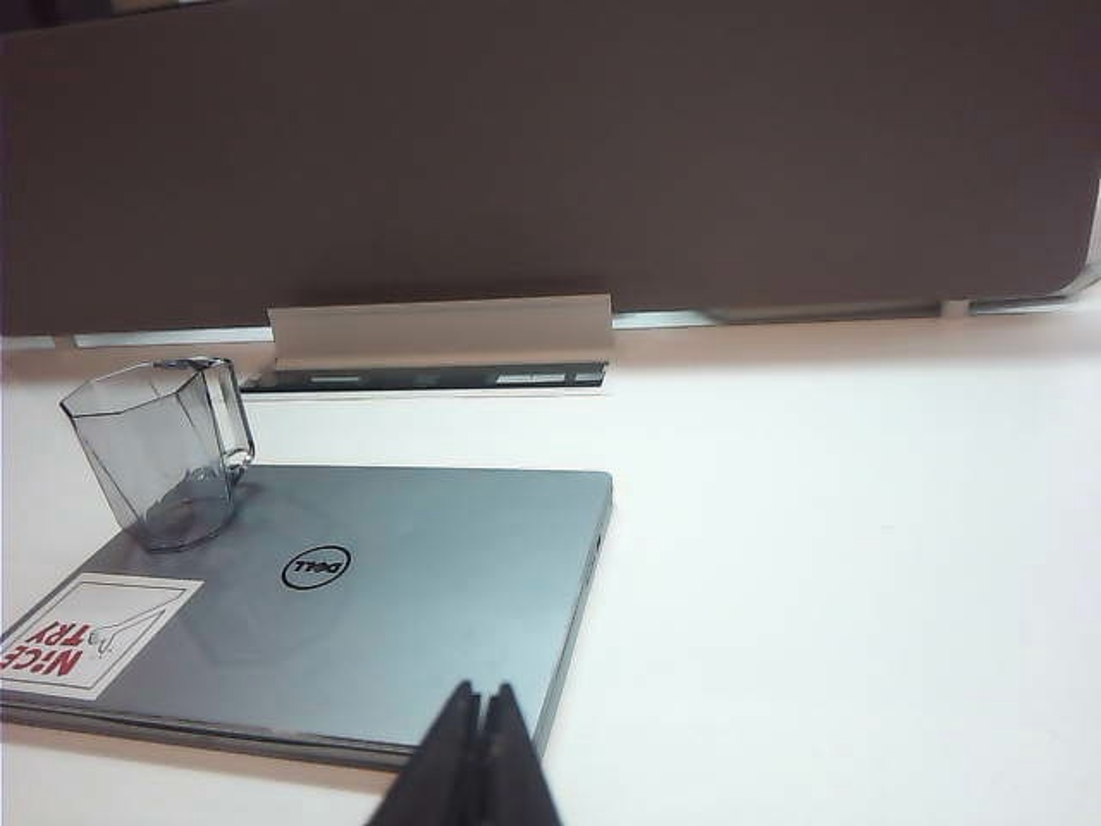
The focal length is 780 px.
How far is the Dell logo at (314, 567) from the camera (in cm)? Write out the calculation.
True span ≈ 4.0 cm
Edges: (281, 579), (349, 556)
Apparent span = sqrt((349 - 281)^2 + (579 - 556)^2) = 72 px
Distance from the camera = focal length * true span / apparent span = 780 * 4.0 / 72 = 43.3 cm
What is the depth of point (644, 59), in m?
0.662
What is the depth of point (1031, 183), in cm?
66.0
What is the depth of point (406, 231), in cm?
78.7
